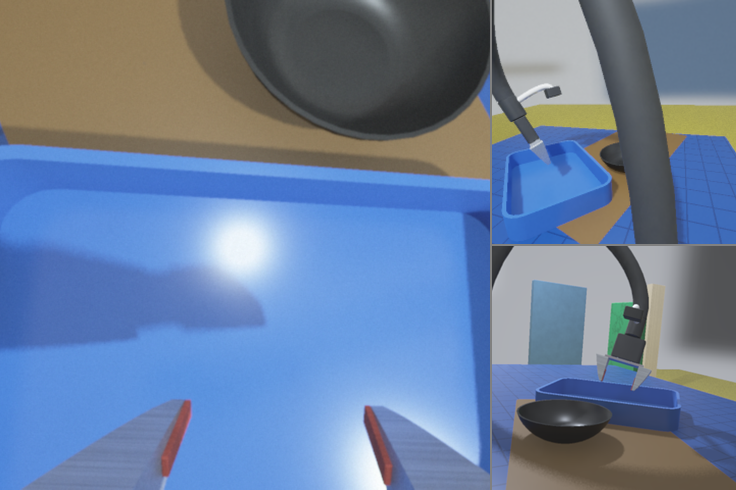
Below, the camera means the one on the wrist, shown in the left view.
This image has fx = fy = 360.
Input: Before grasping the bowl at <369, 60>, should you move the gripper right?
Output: Yes.
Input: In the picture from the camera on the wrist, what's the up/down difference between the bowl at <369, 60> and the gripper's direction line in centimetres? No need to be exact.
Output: Up: 17 cm.
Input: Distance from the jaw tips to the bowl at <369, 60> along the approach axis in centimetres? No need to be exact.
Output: 14 cm.
